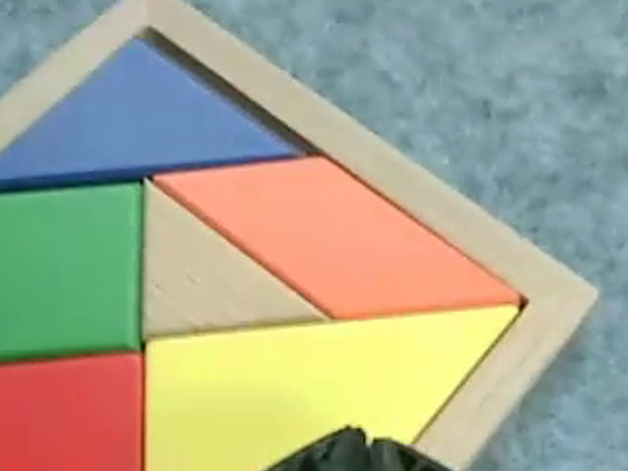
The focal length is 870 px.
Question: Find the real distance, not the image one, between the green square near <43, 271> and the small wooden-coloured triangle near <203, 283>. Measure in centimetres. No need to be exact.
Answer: 3

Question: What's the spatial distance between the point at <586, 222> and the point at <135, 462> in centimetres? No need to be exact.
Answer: 10

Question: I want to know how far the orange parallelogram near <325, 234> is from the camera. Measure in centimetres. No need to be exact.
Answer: 17

